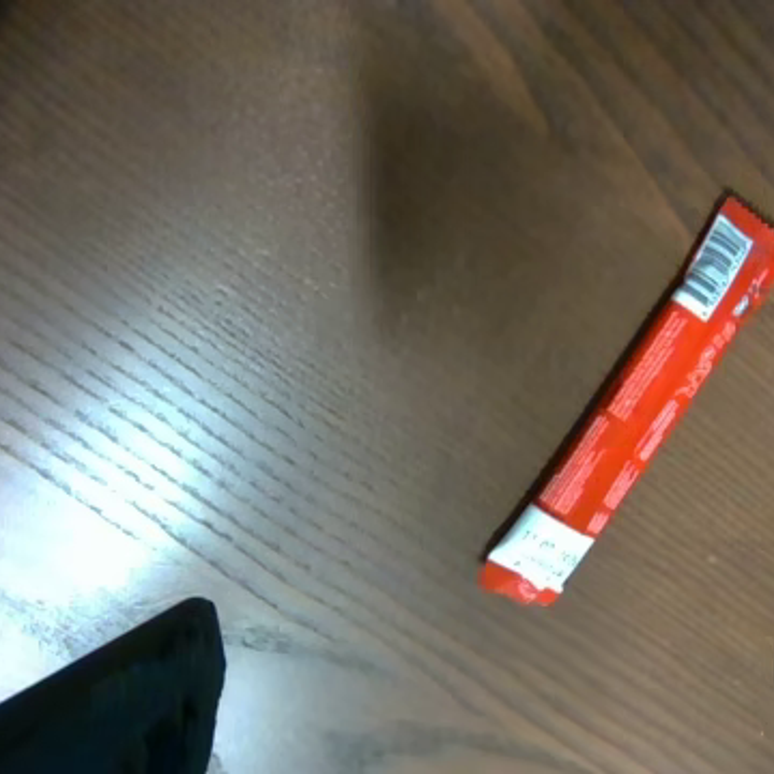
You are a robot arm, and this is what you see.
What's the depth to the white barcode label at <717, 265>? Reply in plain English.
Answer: In camera coordinates, the white barcode label at <717, 265> has a depth of 23.2cm.
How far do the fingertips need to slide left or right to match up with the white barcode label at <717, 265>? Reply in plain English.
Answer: The side offset from the fingertips to the white barcode label at <717, 265> works out to 7.5cm to the right.
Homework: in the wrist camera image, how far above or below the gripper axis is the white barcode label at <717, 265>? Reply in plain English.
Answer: In the gripper's frame, the white barcode label at <717, 265> sits relative to its pointing line, up or down, at 0.6cm up.
